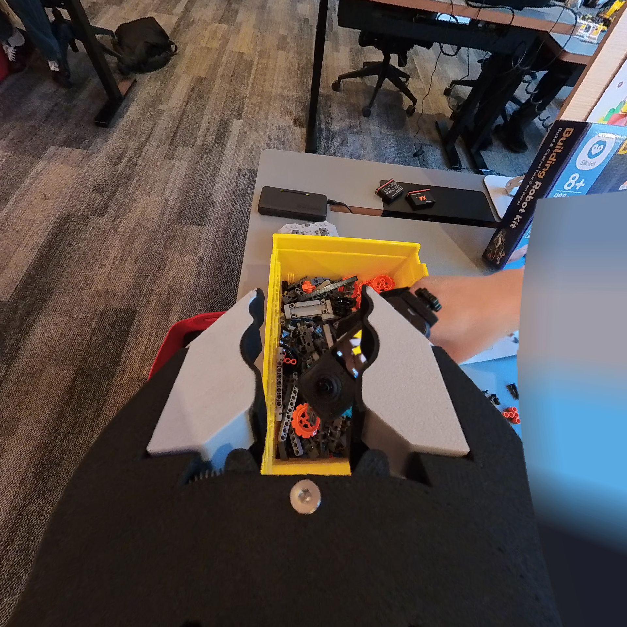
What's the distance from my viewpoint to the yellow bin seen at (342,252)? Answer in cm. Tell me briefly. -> I'd estimate 38.7 cm.
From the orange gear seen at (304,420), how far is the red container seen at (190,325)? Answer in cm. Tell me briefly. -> My estimate is 68.9 cm.
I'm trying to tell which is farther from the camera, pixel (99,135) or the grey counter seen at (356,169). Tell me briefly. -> Pixel (99,135) is farther.
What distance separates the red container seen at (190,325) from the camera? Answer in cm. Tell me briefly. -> Looks like 87.8 cm.
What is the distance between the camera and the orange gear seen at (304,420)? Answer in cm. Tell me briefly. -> It's about 32.5 cm away.
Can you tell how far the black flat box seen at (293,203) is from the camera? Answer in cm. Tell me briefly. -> Approximately 50.3 cm.
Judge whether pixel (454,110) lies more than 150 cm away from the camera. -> yes
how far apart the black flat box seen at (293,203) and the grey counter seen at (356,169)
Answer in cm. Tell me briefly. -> Roughly 20.7 cm in a straight line.
